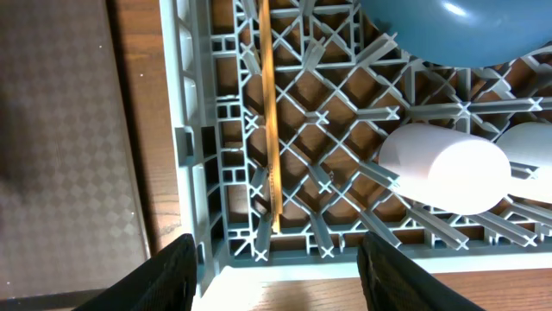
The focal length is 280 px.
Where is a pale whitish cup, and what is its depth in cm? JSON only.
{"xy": [451, 165], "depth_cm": 19.6}
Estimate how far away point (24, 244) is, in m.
0.33
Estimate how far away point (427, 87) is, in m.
0.28
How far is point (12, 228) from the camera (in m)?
0.32
